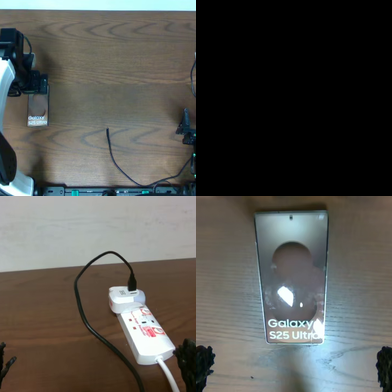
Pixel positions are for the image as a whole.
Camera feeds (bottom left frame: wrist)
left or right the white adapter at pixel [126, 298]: right
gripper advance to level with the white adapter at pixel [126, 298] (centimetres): 24
